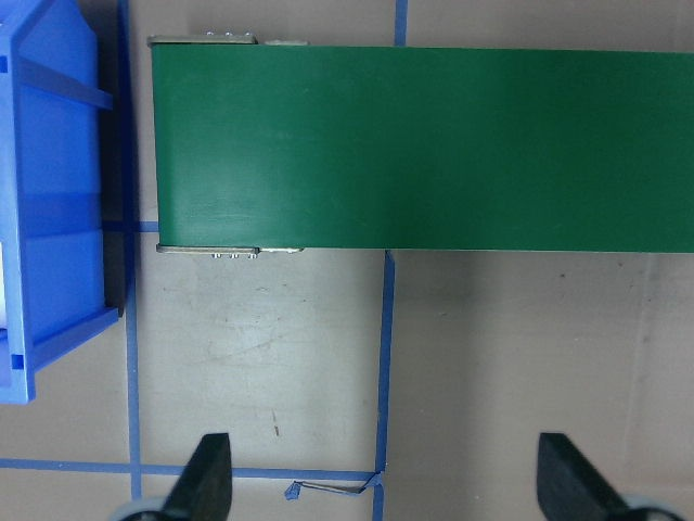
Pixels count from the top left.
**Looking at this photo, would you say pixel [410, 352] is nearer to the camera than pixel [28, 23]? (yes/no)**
no

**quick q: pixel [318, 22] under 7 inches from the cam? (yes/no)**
no

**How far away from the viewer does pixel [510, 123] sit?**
approximately 14.9 inches

